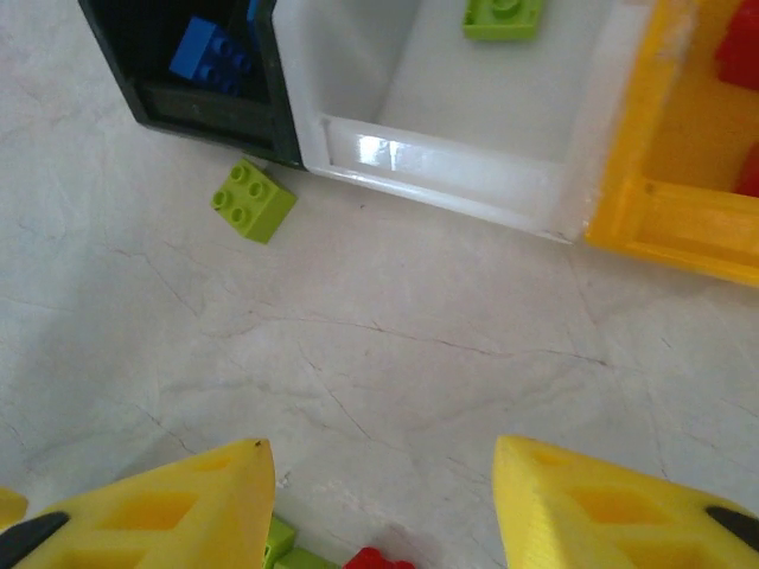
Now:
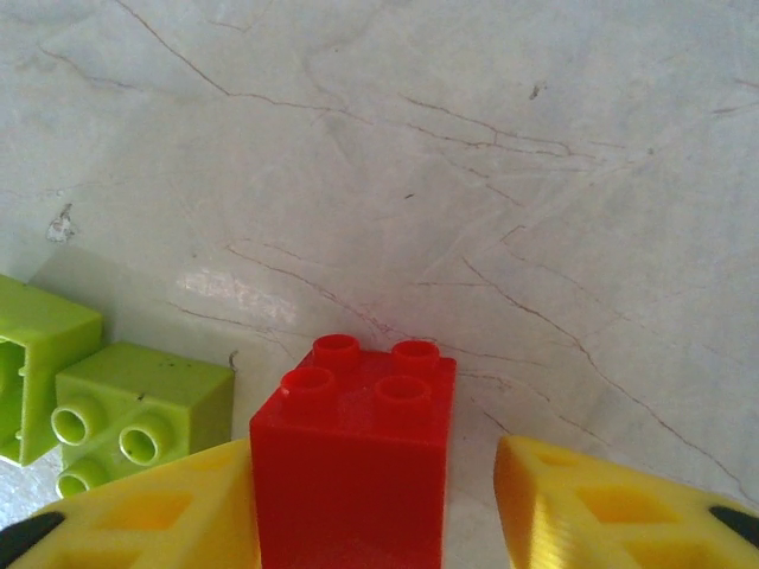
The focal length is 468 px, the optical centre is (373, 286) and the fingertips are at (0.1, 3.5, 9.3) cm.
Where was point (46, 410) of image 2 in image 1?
out of view
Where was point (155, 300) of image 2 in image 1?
[321, 527]
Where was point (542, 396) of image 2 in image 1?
out of view
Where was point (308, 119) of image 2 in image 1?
[405, 457]
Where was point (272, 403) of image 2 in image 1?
out of view
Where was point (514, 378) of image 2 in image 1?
out of view
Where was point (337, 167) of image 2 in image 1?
[416, 480]
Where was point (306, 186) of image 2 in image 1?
[401, 486]
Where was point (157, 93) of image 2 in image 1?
[339, 432]
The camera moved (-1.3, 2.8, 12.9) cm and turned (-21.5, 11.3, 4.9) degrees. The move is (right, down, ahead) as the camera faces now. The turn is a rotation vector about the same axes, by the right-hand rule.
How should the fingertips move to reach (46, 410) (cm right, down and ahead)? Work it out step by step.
Same point in image 1: out of view, so can't triangulate
Depth ≈ 10.0 cm
Right of the camera = (x - centre x) · depth / focal length = (46 - 373) · 10.0 / 468 = -7.0 cm
Down from the camera = (y - centre y) · depth / focal length = (410 - 286) · 10.0 / 468 = 2.6 cm
Offset = (right, down, depth) - fingertips = (-7.0, 2.6, 10.0) - (0.1, 3.5, 9.3) = (-7.1, -0.9, 0.7) cm
Between the fingers? no
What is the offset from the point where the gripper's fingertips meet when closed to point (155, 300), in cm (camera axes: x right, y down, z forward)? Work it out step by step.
Same point in image 1: (321, 527)
Lens distortion: small
Without the rotation = (321, 527) rotated by (21.5, -11.3, -4.9) degrees = (247, 344)
Disparity in x = 247 - 155 = 92 px
Pixels from centre = 247 - 373 = -126 px
Depth = (focal length · move right - pixels from centre · move ahead) / disparity = (468 · (-1.3) - (-126) · 12.9) / 92 = (-608.4 - (-1625.4)) / 92 = 1017 / 92 = 11.1 cm
Right of the camera = (x - centre x) · depth / focal length = (155 - 373) · 11.1 / 468 = -5.2 cm
Down from the camera = (y - centre y) · depth / focal length = (300 - 286) · 11.1 / 468 = 0.3 cm
Offset = (right, down, depth) - fingertips = (-5.2, 0.3, 11.1) - (0.1, 3.5, 9.3) = (-5.3, -3.2, 1.8) cm
Between the fingers? no
